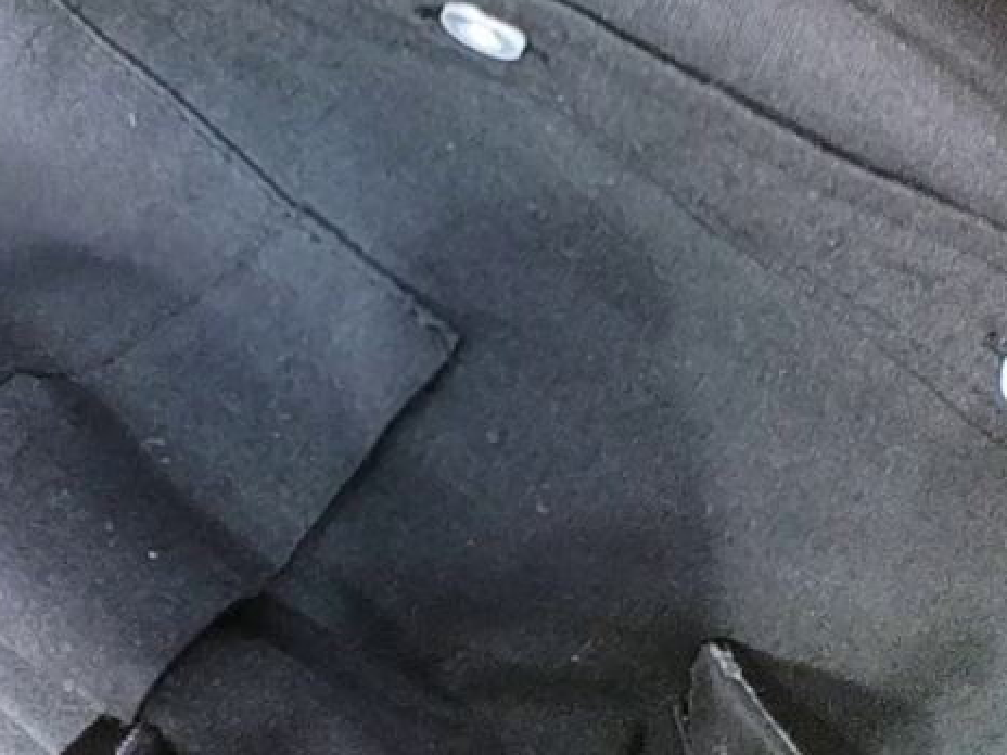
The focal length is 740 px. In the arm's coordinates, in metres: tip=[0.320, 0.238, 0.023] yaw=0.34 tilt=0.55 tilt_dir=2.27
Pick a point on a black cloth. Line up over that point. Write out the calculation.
Black cloth: pixel (135, 211)
Where the gripper would land: (454, 693)
Error right in the image ≈ -0.050 m
Error up in the image ≈ 0.071 m
Image right, in the arm's axes = (cos(yaw), sin(yaw)) = (cos(0.34), sin(0.34)) = (0.943, 0.333)
Image up, in the arm's axes = (-sin(yaw), cos(yaw)) = (-0.333, 0.943)
Move = error right * image right + error up * image up = -0.050 * (0.943, 0.333) + 0.071 * (-0.333, 0.943) = (-0.071, 0.050) m
New position = tip + move = (0.320, 0.238) + (-0.071, 0.050) = (0.249, 0.288) m
Distance to move = sqrt((-0.071)^2 + 0.050^2) = 0.087 m
Lined up before moving (within 0.02 m)? 0.087 >= 0.02, so no
